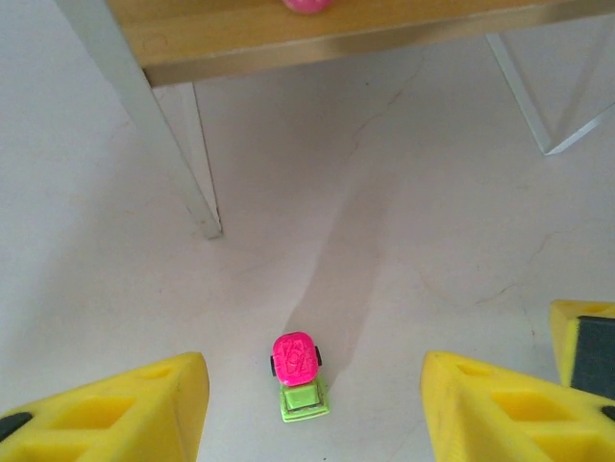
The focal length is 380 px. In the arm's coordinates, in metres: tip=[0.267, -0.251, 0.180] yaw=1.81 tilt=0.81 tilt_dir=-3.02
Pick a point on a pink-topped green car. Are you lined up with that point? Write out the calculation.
Pink-topped green car: at (299, 371)
Where the gripper would land, going straight down: (288, 370)
Error right in the image ≈ 0.006 m
Error up in the image ≈ 0.000 m
Image right, in the arm's axes = (cos(yaw), sin(yaw)) = (cos(1.81), sin(1.81)) = (-0.237, 0.972)
Image up, in the arm's axes = (-sin(yaw), cos(yaw)) = (-0.972, -0.237)
Move = error right × image right + error up × image up = 0.006 × (-0.237, 0.972) + 0.000 × (-0.972, -0.237) = (-0.001, 0.006) m
Target = tip + move = (0.267, -0.251) + (-0.001, 0.006) = (0.266, -0.245) m
Distance to move = √((-0.001)² + 0.006²) = 0.006 m
Lined up (within 0.02 m)? 0.006 < 0.02, so yes
